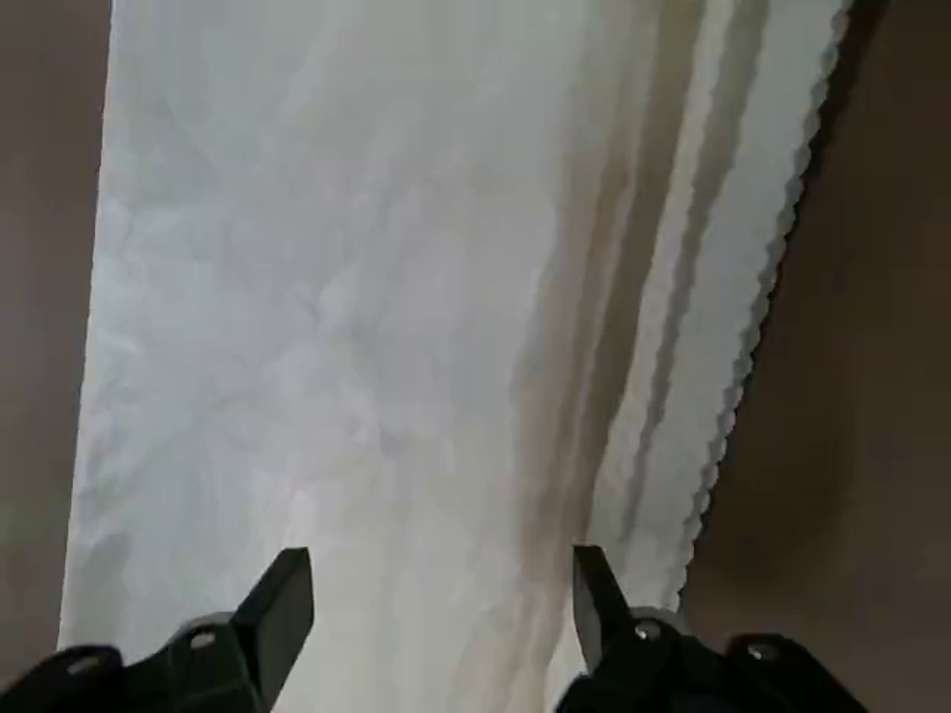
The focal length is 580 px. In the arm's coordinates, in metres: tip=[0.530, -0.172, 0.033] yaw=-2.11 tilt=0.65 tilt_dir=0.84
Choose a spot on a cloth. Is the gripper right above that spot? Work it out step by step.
Cloth: at (418, 241)
Where the gripper would land: (508, 532)
Gap right in the image ≈ -0.036 m
Gap up in the image ≈ 0.096 m
Image right, in the arm's axes = (cos(yaw), sin(yaw)) = (cos(-2.11), sin(-2.11)) = (-0.513, -0.858)
Image up, in the arm's axes = (-sin(yaw), cos(yaw)) = (0.858, -0.513)
Move = gap right · image right + gap up · image up = -0.036 · (-0.513, -0.858) + 0.096 · (0.858, -0.513) = (0.101, -0.018) m
Target = tip + move = (0.530, -0.172) + (0.101, -0.018) = (0.631, -0.190) m
Length of the move = √(0.101² + (-0.018)²) = 0.103 m
Lined up (within 0.02 m)? 0.103 ≥ 0.02, so no
